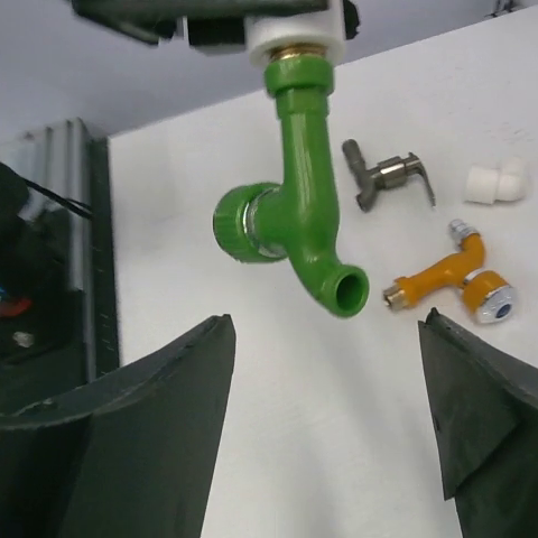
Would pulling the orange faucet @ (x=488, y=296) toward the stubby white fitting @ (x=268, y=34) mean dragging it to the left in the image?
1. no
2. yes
2.
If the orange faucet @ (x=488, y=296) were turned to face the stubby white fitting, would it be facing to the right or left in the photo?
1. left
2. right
1.
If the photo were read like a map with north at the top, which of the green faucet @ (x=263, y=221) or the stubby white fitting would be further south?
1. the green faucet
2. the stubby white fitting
1.
